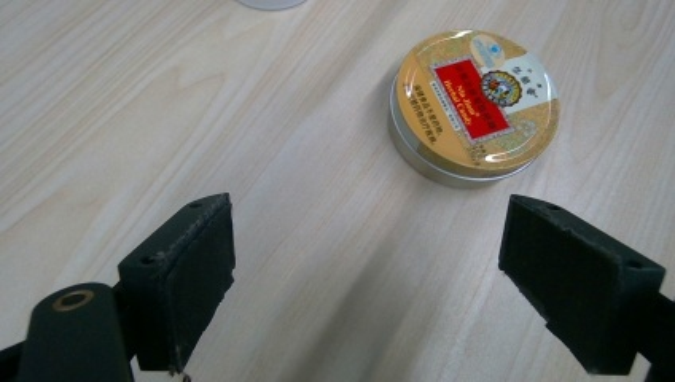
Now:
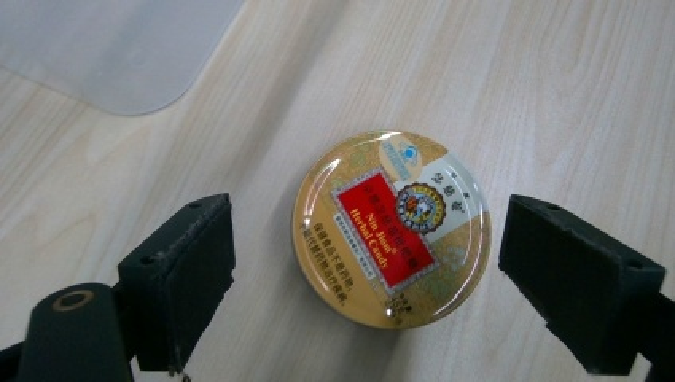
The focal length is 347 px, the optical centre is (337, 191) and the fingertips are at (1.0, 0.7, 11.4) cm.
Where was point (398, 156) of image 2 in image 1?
[485, 50]
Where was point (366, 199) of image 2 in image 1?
[457, 75]
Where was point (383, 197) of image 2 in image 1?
[471, 76]
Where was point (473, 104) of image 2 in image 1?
[551, 28]
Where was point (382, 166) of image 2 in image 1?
[472, 55]
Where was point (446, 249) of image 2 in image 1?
[520, 120]
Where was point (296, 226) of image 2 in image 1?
[400, 84]
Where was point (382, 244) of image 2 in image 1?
[468, 108]
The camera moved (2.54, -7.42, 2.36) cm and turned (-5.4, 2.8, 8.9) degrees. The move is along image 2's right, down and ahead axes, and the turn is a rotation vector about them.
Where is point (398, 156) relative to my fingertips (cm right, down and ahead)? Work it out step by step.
Match in image 1: (485, 50)
Lens distortion: small
Corrected for the turn = (485, 50) rotated by (5.4, -2.8, -8.9) degrees = (445, -8)
Parallax in y = -8 - 156 = -164 px
Pixels from centre = -8 - 191 = -199 px
Depth = (focal length * move down - pixels from centre * move ahead) / parallax = (347 * (-7.42) - (-199) * 2.36) / (-164) = (-2574.74 - (-469.64)) / (-164) = -2105.1 / (-164) = 12.8 cm
Right of the camera = (x - centre x) * depth / focal length = (398 - 337) * 12.8 / 347 = 2.3 cm
Down from the camera = (y - centre y) * depth / focal length = (156 - 191) * 12.8 / 347 = -1.3 cm
Offset = (right, down, depth) - fingertips = (2.3, -1.3, 12.8) - (1.0, 0.7, 11.4) = (1.3, -2.0, 1.4) cm
Between the fingers? no
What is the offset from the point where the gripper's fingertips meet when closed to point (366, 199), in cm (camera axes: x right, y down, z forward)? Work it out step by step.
Match in image 1: (457, 75)
Lens distortion: small
Corrected for the turn = (457, 75) rotated by (5.4, -2.8, -8.9) degrees = (420, 23)
Parallax in y = 23 - 199 = -176 px
Pixels from centre = 23 - 191 = -168 px
Depth = (focal length * move down - pixels from centre * move ahead) / parallax = (347 * (-7.42) - (-168) * 2.36) / (-176) = (-2574.74 - (-396.48)) / (-176) = -2178.26 / (-176) = 12.4 cm
Right of the camera = (x - centre x) * depth / focal length = (366 - 337) * 12.4 / 347 = 1.0 cm
Down from the camera = (y - centre y) * depth / focal length = (199 - 191) * 12.4 / 347 = 0.3 cm
Offset = (right, down, depth) - fingertips = (1.0, 0.3, 12.4) - (1.0, 0.7, 11.4) = (0.0, -0.4, 1.0) cm
Between the fingers? maybe
